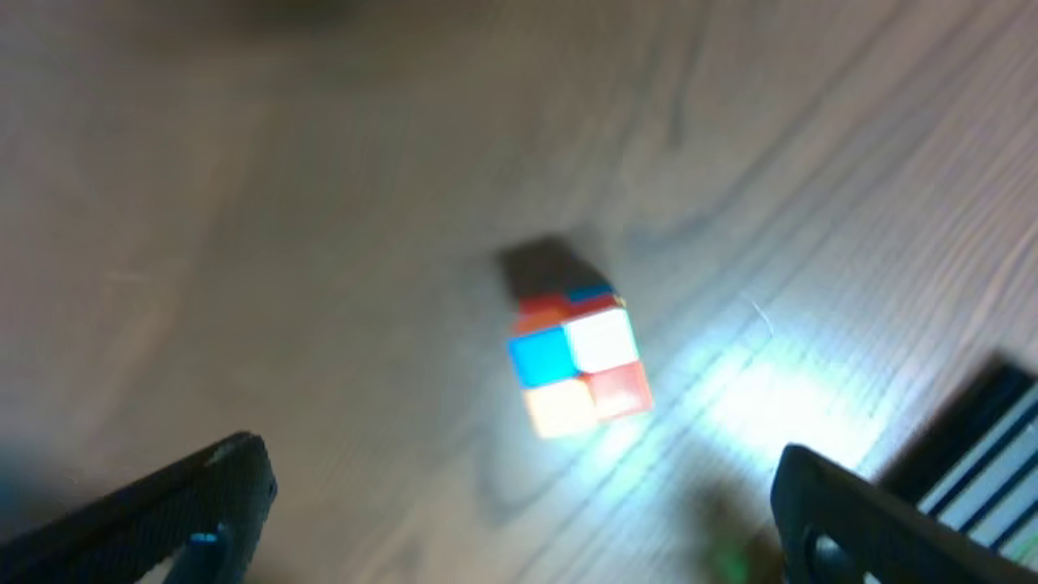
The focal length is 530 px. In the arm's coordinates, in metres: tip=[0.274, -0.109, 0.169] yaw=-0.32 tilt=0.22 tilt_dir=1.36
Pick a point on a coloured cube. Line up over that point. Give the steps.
Coloured cube: pixel (571, 346)
Where the gripper would land: (524, 285)
Offset right in the picture: about 0.021 m
Offset up in the picture: about -0.015 m
Picture right, in the arm's axes = (cos(yaw), sin(yaw)) = (cos(-0.32), sin(-0.32)) = (0.949, -0.315)
Picture up, in the arm's axes = (-sin(yaw), cos(yaw)) = (0.315, 0.949)
Move = offset right * picture right + offset up * picture up = 0.021 * (0.949, -0.315) + (-0.015) * (0.315, 0.949) = (0.015, -0.021) m
Target = tip + move = (0.274, -0.109) + (0.015, -0.021) = (0.289, -0.130) m
Length of the move = sqrt(0.015^2 + (-0.021)^2) = 0.026 m
Lined up before moving (within 0.02 m)? 0.026 >= 0.02, so no
